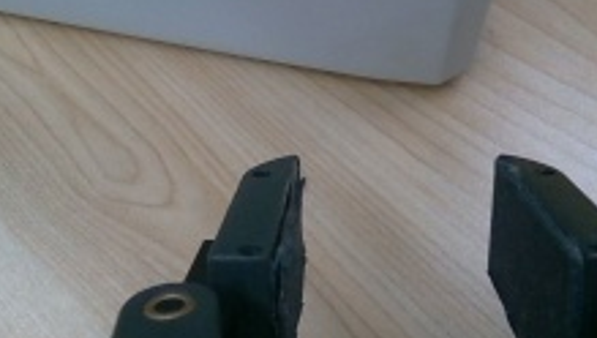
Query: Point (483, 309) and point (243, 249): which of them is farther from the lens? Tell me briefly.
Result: Farther: point (483, 309)
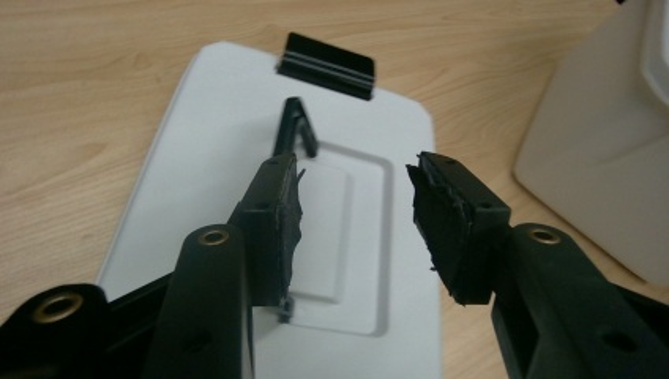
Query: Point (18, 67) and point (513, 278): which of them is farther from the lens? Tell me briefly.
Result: Farther: point (18, 67)
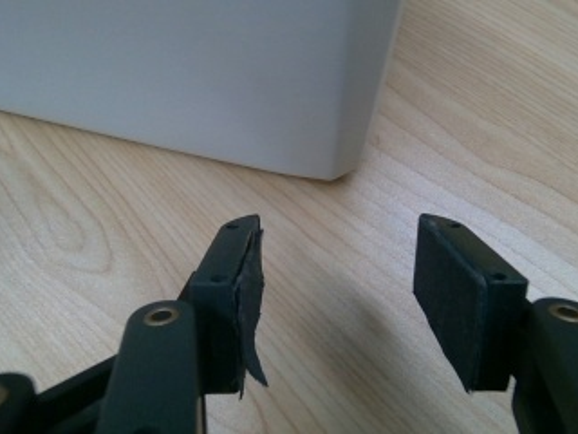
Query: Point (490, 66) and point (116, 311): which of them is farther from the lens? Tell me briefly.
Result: Farther: point (490, 66)
